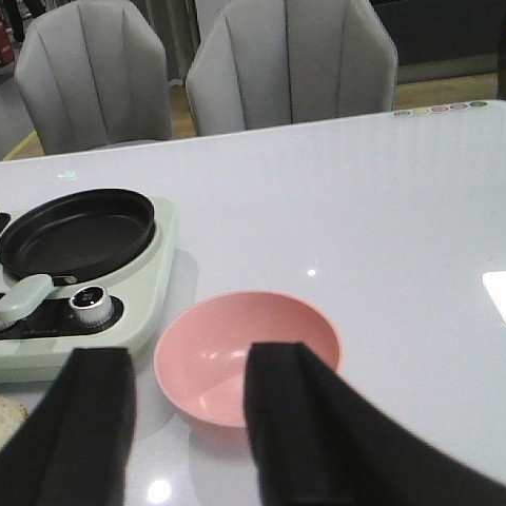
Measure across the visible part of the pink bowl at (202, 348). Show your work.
True span ≈ 12.8 cm
Opposite edges: (170, 400), (311, 307)
Span in pixels = √((311 - 170)² + (400 - 307)²) = 169 px
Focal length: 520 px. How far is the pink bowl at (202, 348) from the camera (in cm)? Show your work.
Distance from the camera = focal length × true span / span in pixels = 520 × 12.8 / 169 = 39.4 cm
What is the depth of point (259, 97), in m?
1.296
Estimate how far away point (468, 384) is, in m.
0.378
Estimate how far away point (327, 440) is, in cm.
7.9
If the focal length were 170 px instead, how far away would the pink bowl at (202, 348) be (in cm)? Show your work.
Distance from the camera = focal length × true span / span in pixels = 170 × 12.8 / 169 = 12.9 cm
